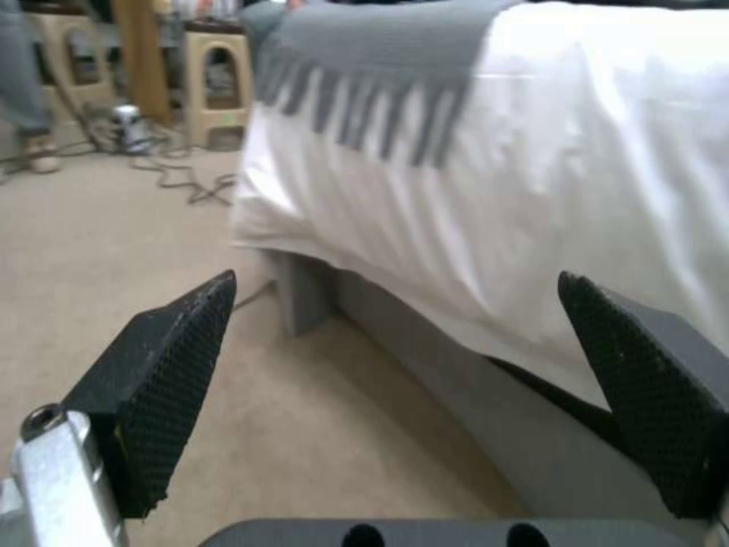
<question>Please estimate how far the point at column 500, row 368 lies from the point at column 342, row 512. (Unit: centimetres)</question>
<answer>Somewhere around 29.1 cm.</answer>
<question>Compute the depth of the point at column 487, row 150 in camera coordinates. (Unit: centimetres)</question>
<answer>Roughly 39.3 cm.</answer>
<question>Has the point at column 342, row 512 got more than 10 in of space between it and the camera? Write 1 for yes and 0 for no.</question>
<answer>1</answer>
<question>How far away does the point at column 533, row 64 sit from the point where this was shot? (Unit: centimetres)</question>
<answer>It's about 36.8 cm away.</answer>
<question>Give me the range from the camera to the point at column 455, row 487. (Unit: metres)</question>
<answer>It's roughly 0.596 m from the lens.</answer>
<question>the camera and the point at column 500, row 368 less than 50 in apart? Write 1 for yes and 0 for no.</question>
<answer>1</answer>
